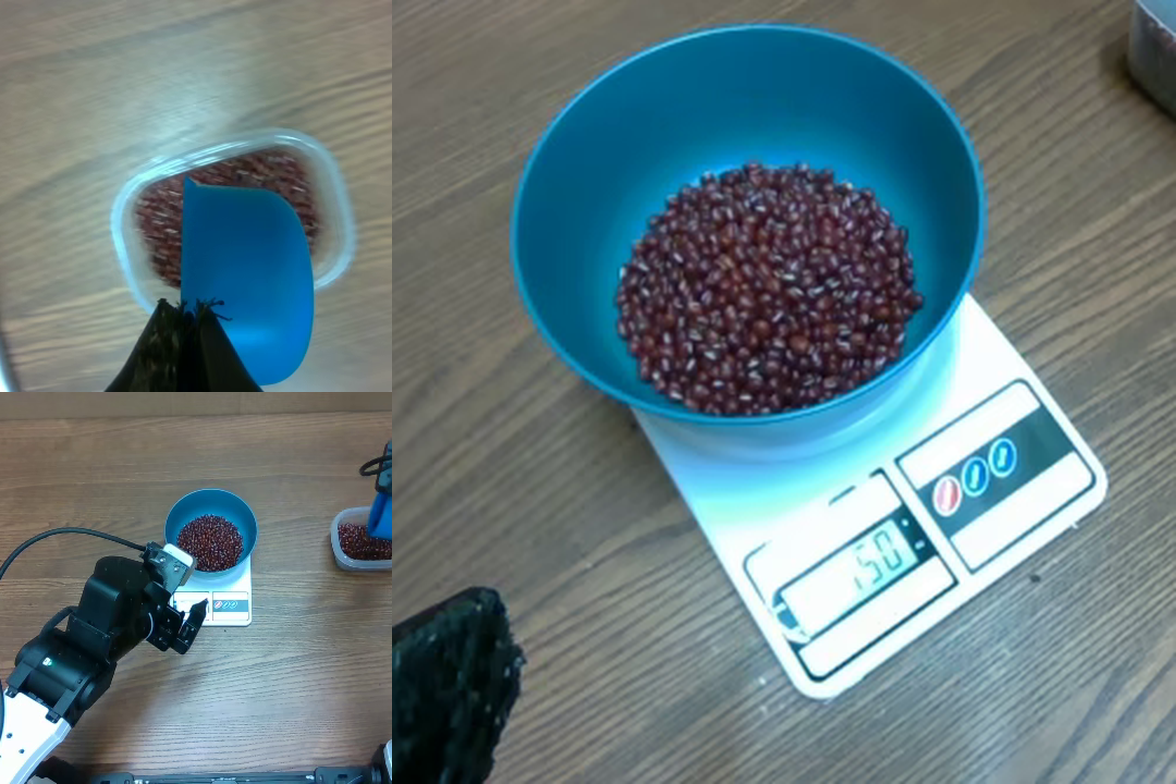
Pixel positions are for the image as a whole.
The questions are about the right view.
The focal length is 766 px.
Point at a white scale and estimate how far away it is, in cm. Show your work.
Location: (909, 524)
Edges: (720, 564), (1034, 379)
Span in pixels = √((1034 − 720)² + (564 − 379)²) = 364 px
Actual span ≈ 15.1 cm
Depth = focal length × actual span / span in pixels = 766 × 15.1 / 364 = 31.8 cm
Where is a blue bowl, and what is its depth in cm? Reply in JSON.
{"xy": [750, 236], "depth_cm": 31.3}
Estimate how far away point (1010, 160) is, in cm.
40.6
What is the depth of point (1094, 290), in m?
0.374
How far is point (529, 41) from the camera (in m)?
0.439
